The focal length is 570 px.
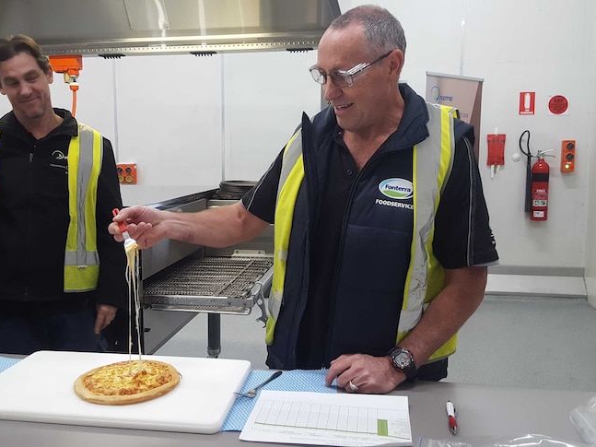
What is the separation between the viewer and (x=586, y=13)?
497cm

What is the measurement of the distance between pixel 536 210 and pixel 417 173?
416cm

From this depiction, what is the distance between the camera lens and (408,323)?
4.49ft

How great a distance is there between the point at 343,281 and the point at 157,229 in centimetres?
51

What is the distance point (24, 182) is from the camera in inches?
76.3

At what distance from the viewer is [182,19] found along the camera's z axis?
1882 mm

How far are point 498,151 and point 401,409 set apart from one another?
4.41 meters

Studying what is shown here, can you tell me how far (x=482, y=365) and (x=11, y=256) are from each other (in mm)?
2906

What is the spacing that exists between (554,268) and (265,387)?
4724 millimetres

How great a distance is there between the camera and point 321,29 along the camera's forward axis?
1.94 m

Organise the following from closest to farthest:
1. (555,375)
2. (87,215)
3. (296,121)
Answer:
(87,215)
(555,375)
(296,121)

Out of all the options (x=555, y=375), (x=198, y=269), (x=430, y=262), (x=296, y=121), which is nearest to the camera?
(x=430, y=262)

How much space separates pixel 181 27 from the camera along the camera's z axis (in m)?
1.94

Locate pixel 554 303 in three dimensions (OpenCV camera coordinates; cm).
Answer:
(224, 70, 508)

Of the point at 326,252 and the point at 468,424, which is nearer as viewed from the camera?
the point at 468,424

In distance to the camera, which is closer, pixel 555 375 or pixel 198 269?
pixel 198 269

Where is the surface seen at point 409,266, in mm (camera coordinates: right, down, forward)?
(264, 103, 1362)

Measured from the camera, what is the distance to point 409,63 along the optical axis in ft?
16.9

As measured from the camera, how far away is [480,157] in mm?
5157

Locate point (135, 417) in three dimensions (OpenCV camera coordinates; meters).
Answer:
(-0.30, 0.36, 1.03)

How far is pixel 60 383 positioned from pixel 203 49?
4.75 ft

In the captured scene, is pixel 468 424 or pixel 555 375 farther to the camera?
pixel 555 375

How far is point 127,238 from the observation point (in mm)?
1434
